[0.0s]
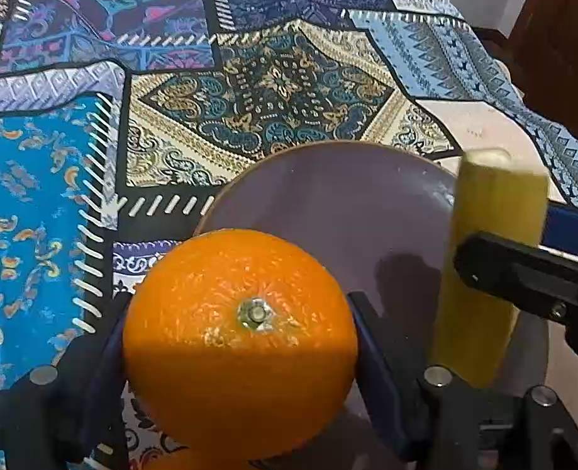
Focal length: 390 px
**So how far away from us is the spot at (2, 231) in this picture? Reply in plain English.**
Roughly 0.167 m.

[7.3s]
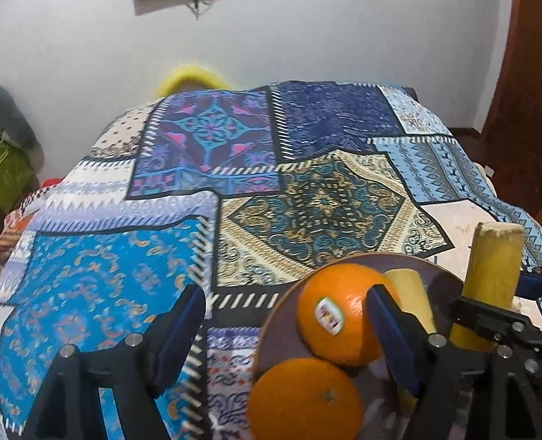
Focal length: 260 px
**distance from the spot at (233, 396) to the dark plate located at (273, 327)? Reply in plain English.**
I'd say 0.058 m.

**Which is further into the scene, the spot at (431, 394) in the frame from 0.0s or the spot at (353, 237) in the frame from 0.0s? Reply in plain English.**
The spot at (353, 237) in the frame from 0.0s is the farther one.

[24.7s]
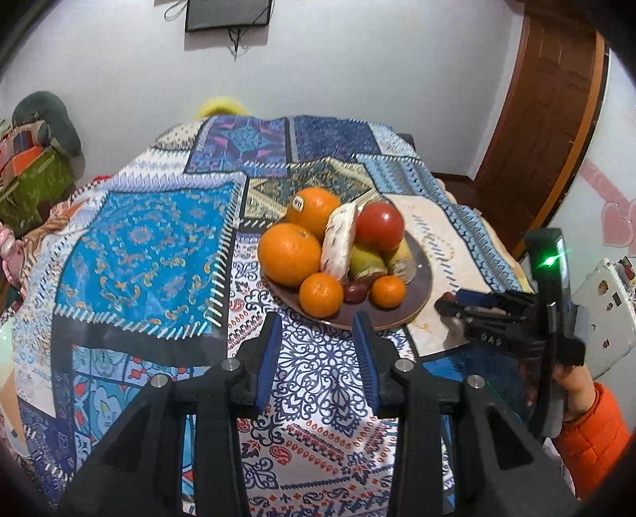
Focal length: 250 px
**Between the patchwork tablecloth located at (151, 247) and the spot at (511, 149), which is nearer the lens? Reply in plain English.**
It's the patchwork tablecloth located at (151, 247).

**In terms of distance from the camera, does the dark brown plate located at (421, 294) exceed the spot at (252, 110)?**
No.

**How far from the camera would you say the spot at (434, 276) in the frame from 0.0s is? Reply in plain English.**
Around 0.199 m.

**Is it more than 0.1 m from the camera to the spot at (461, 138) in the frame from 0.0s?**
Yes.

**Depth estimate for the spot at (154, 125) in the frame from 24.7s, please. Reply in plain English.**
The depth is 0.934 m.

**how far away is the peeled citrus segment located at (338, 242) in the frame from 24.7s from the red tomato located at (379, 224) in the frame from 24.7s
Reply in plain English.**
roughly 0.045 m

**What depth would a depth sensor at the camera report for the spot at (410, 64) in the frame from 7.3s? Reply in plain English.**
Estimated at 1.101 m.

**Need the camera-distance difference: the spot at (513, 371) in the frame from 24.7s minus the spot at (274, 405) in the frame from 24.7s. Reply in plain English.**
0.035 m.

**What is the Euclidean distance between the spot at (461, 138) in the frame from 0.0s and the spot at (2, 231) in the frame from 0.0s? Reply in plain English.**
The distance is about 0.316 m.

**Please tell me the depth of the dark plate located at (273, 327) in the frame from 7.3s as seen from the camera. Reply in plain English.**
The dark plate located at (273, 327) in the frame from 7.3s sits about 0.163 m away.

